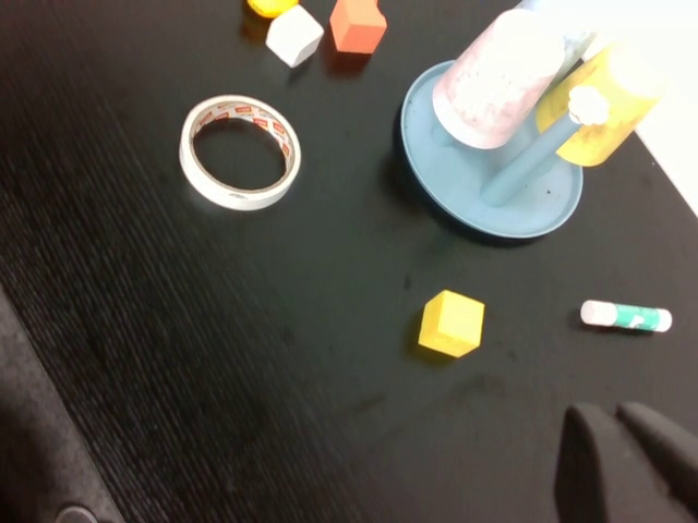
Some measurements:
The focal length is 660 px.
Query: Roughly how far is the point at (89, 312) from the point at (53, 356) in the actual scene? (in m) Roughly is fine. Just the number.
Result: 0.04
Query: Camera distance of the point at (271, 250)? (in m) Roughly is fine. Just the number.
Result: 0.48
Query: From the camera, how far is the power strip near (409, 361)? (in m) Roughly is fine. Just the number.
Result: Not in the image
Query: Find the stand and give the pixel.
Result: (524, 214)
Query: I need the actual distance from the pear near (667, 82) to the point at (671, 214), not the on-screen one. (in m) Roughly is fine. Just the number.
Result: No pear in this image
